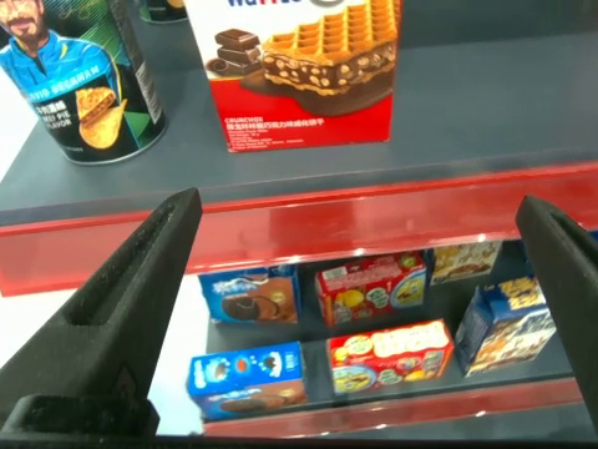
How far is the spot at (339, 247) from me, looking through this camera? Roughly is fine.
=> Roughly 23 centimetres.
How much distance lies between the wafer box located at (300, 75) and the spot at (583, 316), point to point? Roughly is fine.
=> 16 centimetres or so.
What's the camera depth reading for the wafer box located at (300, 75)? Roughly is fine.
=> It's about 20 centimetres away.
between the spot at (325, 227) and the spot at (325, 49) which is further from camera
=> It would be the spot at (325, 227).
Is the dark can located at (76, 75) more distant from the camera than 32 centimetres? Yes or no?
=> no
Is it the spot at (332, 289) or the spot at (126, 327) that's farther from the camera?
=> That would be the spot at (332, 289).
